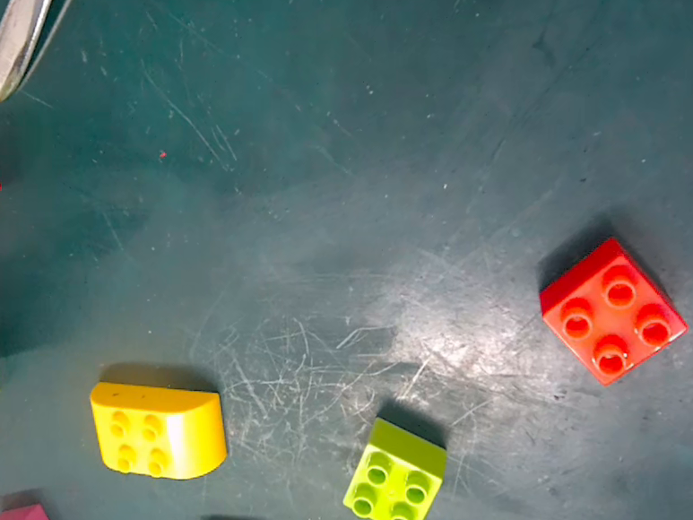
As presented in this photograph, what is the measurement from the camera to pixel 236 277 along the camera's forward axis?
0.246m

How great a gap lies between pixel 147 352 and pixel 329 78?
13.9 cm

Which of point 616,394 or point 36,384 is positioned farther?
point 36,384

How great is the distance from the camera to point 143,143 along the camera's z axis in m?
0.237

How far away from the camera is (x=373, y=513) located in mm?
240

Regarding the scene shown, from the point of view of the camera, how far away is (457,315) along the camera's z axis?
0.231 metres

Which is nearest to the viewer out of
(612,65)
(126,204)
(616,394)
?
(612,65)

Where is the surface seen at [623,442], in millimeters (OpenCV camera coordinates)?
(101, 63, 231)

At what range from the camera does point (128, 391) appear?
0.268 metres

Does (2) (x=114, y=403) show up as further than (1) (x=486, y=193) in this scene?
Yes

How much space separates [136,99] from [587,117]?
0.533 ft

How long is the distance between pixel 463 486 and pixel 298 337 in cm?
8.9

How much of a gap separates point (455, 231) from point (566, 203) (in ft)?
0.120

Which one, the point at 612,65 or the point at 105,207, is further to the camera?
the point at 105,207

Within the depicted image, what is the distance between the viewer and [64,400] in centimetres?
28.6

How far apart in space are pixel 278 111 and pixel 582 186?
10.7 cm

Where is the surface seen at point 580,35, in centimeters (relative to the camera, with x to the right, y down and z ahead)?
(7.1, -6.4, 19.6)

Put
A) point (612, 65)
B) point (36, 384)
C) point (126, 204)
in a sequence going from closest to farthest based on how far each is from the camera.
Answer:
point (612, 65), point (126, 204), point (36, 384)

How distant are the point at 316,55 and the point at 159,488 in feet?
0.672

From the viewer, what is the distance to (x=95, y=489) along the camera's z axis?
298 millimetres

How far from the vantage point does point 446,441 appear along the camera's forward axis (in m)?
0.247

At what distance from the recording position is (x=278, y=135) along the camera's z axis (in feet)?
0.737

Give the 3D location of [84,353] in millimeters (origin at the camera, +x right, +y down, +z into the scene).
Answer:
(-125, 41, 274)
